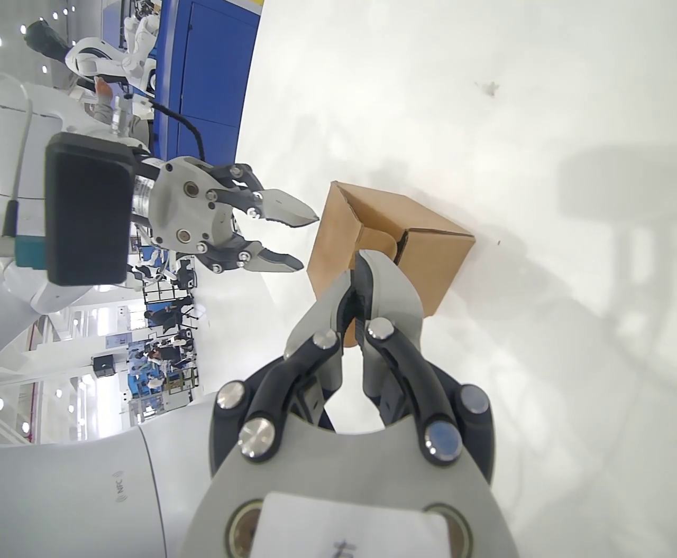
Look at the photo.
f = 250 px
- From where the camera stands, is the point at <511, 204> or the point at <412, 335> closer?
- the point at <412, 335>
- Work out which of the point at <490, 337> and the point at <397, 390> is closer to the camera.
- the point at <397, 390>
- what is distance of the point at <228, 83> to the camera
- 737 millimeters
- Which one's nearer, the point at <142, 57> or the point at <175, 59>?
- the point at <175, 59>
